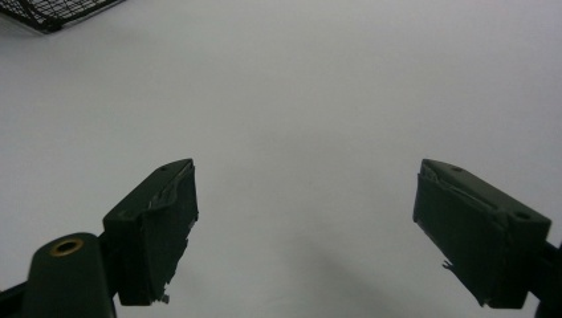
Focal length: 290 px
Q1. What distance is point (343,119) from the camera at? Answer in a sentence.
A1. Seen from the camera, point (343,119) lies at a depth of 19.3 cm.

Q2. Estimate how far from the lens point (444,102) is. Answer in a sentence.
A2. The camera is separated from point (444,102) by 20.2 cm.

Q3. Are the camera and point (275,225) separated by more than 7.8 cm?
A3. Yes

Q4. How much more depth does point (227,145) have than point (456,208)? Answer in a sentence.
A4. The offset in depth of point (227,145) relative to point (456,208) is 10.6 cm.

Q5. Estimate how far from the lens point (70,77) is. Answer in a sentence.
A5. The distance between the lens and point (70,77) is 22.8 cm.

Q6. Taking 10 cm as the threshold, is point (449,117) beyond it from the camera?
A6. Yes

